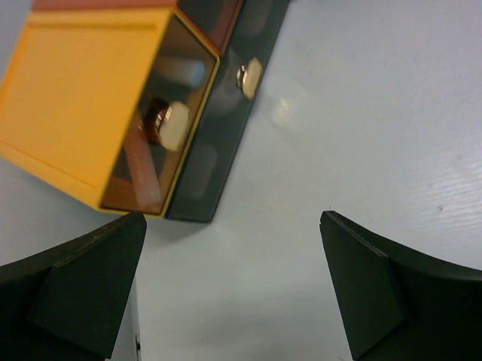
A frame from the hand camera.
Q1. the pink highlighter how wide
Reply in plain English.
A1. The width of the pink highlighter is 2.0 centimetres.

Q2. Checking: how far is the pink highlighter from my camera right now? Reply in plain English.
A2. Looking through the camera, the pink highlighter is about 23.9 centimetres away.

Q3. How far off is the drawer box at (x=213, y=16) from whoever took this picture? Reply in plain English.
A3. The photo places the drawer box at (x=213, y=16) at a depth of 25.4 centimetres.

